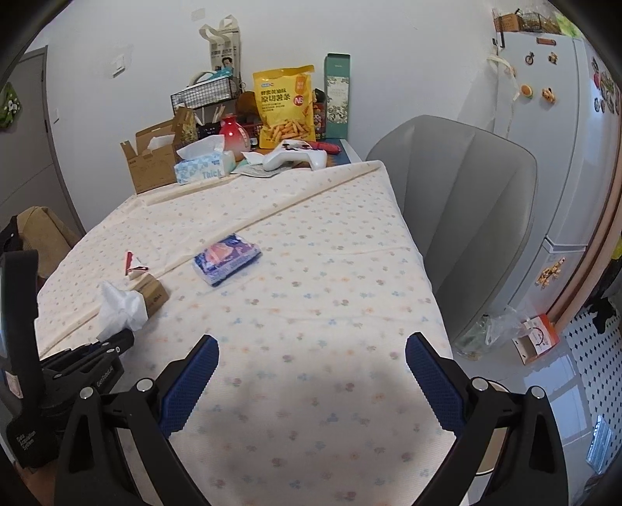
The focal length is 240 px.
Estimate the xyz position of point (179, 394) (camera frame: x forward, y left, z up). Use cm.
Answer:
(6.7, 4.7, -4.6)

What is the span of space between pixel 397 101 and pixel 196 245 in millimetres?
954

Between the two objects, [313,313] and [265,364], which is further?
[313,313]

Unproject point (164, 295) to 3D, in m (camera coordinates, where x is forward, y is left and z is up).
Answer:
(0.235, 0.167, -0.032)

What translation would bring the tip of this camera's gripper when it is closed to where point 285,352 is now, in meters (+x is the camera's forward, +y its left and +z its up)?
(0.064, 0.023, -0.036)

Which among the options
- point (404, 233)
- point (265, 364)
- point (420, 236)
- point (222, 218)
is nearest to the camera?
point (265, 364)

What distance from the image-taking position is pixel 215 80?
61.3cm

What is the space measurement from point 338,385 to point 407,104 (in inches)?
41.24

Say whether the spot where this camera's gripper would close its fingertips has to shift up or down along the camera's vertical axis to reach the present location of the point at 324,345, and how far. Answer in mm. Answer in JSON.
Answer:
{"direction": "down", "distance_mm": 30}

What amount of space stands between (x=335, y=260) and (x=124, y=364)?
265 mm

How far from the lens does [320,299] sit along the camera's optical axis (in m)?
0.237

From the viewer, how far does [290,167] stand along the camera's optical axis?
0.555 metres

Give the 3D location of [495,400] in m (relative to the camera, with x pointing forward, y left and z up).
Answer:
(0.051, -0.061, -0.044)

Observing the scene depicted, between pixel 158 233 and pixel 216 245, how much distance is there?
17.0 centimetres

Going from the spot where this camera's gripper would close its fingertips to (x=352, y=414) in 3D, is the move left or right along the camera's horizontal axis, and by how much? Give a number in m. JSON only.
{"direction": "right", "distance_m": 0.029}

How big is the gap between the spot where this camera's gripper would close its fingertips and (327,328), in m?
0.084

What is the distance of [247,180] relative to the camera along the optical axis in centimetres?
49.1

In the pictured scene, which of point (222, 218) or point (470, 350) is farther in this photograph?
point (470, 350)

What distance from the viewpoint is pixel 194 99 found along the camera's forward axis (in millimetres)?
652

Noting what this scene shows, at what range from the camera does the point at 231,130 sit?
0.580m

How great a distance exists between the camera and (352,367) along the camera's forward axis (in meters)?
0.179

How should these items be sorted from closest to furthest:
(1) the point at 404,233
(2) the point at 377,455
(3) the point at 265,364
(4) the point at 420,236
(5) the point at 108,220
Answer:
1. (2) the point at 377,455
2. (3) the point at 265,364
3. (1) the point at 404,233
4. (5) the point at 108,220
5. (4) the point at 420,236

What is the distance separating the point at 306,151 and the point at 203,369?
0.517 metres

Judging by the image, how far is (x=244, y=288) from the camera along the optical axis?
0.251 m

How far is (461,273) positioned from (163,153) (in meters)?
0.796

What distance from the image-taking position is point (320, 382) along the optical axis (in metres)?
0.171

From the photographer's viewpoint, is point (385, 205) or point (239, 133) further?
point (239, 133)
